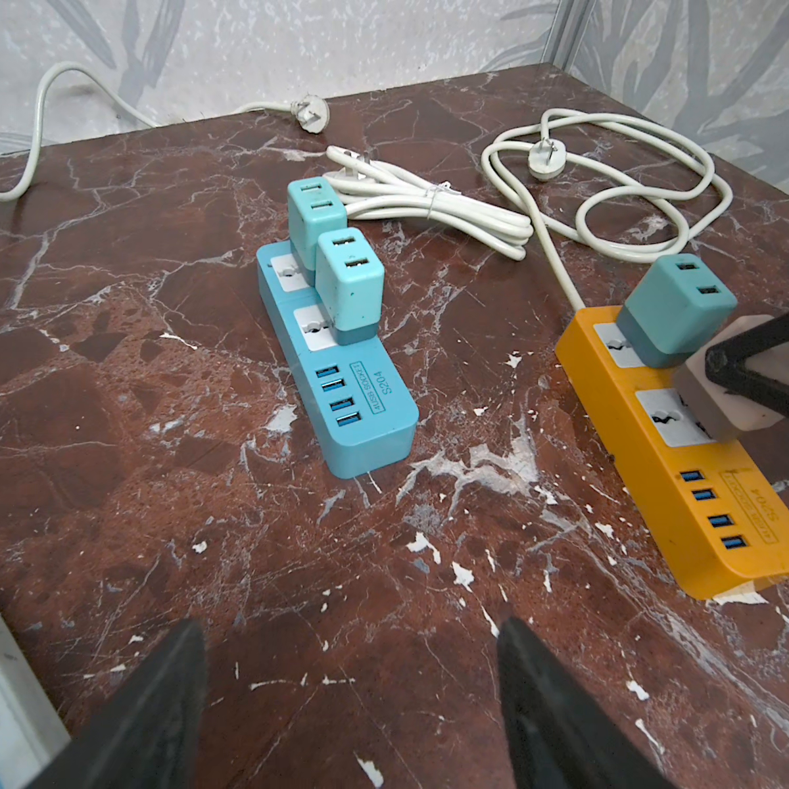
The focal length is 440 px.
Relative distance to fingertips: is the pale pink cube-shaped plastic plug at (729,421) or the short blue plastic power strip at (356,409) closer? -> the short blue plastic power strip
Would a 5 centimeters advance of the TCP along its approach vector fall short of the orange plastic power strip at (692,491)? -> yep
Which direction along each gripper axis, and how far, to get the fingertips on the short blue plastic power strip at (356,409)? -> right: 0.3 centimeters, down: 2.4 centimeters and forward: 13.9 centimeters
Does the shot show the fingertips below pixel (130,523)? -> yep
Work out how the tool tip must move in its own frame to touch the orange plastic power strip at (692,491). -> right: 16.4 centimeters, down: 4.8 centimeters and forward: 10.7 centimeters
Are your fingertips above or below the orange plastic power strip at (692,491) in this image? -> below
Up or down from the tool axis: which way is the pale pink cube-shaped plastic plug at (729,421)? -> down
